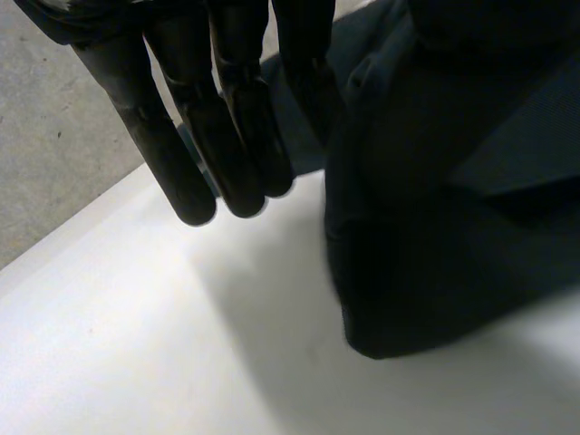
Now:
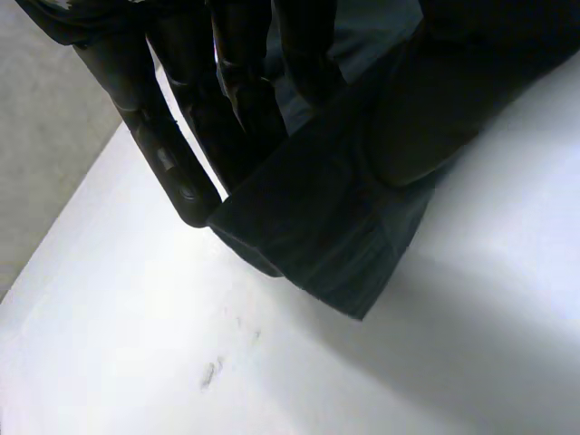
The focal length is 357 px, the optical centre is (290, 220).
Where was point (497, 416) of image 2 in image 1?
out of view
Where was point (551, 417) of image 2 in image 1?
out of view
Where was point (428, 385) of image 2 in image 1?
out of view
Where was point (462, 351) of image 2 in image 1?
out of view
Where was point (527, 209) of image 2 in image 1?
out of view
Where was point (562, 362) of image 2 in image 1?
out of view
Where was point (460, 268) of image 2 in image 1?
out of view
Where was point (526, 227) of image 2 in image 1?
out of view
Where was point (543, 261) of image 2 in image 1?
out of view
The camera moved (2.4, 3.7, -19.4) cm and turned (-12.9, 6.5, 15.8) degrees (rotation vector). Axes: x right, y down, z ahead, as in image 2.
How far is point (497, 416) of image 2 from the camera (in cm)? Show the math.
In image 1: out of view, so can't triangulate
Depth by eye ≈ 16.5 cm
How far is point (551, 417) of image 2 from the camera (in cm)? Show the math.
In image 1: out of view, so can't triangulate
Depth by eye ≈ 15.5 cm
